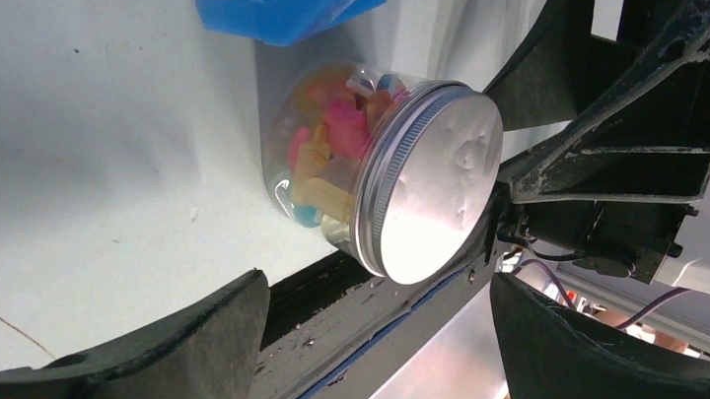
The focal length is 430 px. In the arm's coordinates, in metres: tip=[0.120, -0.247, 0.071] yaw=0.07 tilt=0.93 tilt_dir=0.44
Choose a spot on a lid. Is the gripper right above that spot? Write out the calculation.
Lid: pixel (430, 170)
Where the gripper would land: (255, 215)
Gap right in the picture ≈ 0.031 m
Gap up in the picture ≈ 0.030 m
Picture right, in the arm's axes = (cos(yaw), sin(yaw)) = (cos(0.07), sin(0.07)) = (0.998, 0.070)
Picture up, in the arm's axes = (-sin(yaw), cos(yaw)) = (-0.070, 0.998)
Move = gap right * picture right + gap up * picture up = 0.031 * (0.998, 0.070) + 0.030 * (-0.070, 0.998) = (0.029, 0.032) m
Target = tip + move = (0.120, -0.247) + (0.029, 0.032) = (0.149, -0.215) m
Distance to move = sqrt(0.029^2 + 0.032^2) = 0.043 m
Lined up (within 0.02 m)? 0.043 >= 0.02, so no
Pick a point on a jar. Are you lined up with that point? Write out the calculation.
Jar: pixel (384, 139)
Where the gripper would land: (255, 215)
Gap right in the picture ≈ 0.018 m
Gap up in the picture ≈ 0.044 m
Picture right, in the arm's axes = (cos(yaw), sin(yaw)) = (cos(0.07), sin(0.07)) = (0.998, 0.070)
Picture up, in the arm's axes = (-sin(yaw), cos(yaw)) = (-0.070, 0.998)
Move = gap right * picture right + gap up * picture up = 0.018 * (0.998, 0.070) + 0.044 * (-0.070, 0.998) = (0.015, 0.045) m
Target = tip + move = (0.120, -0.247) + (0.015, 0.045) = (0.135, -0.202) m
Distance to move = sqrt(0.015^2 + 0.045^2) = 0.047 m
Lined up (within 0.02 m)? 0.047 >= 0.02, so no
